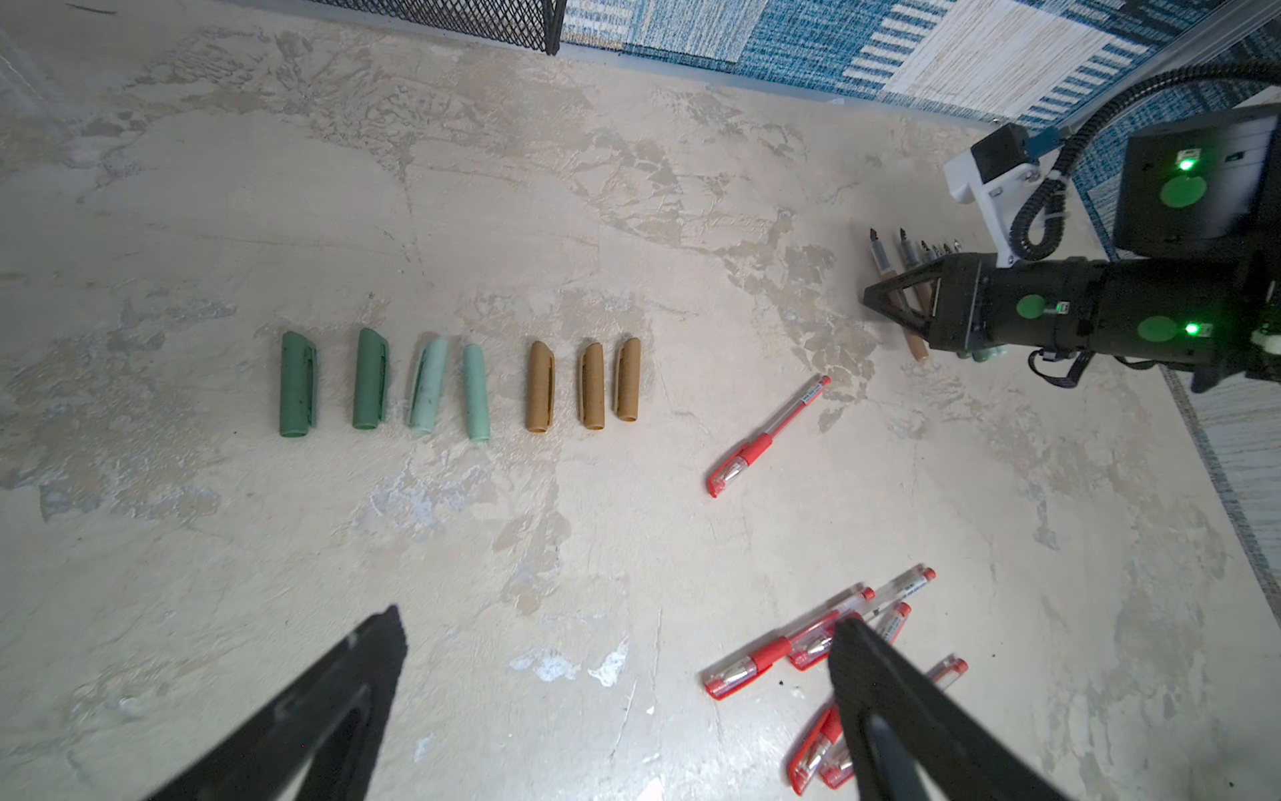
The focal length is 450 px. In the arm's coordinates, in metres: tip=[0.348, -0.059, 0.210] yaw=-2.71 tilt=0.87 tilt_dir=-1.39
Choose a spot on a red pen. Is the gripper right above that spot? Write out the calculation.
Red pen: pixel (758, 446)
Going straight down, the gripper lands at: (518, 598)
Offset right in the image ≈ 0.171 m
Offset up in the image ≈ 0.096 m
Image right, in the arm's axes = (cos(yaw), sin(yaw)) = (cos(-2.71), sin(-2.71)) = (-0.908, -0.418)
Image up, in the arm's axes = (-sin(yaw), cos(yaw)) = (0.418, -0.908)
Move = offset right × image right + offset up × image up = 0.171 × (-0.908, -0.418) + 0.096 × (0.418, -0.908) = (-0.115, -0.159) m
Goal = tip + move = (0.348, -0.059) + (-0.115, -0.159) = (0.233, -0.218) m
Distance to move = √((-0.115)² + (-0.159)²) = 0.196 m
Lined up (within 0.02 m)? 0.196 ≥ 0.02, so no
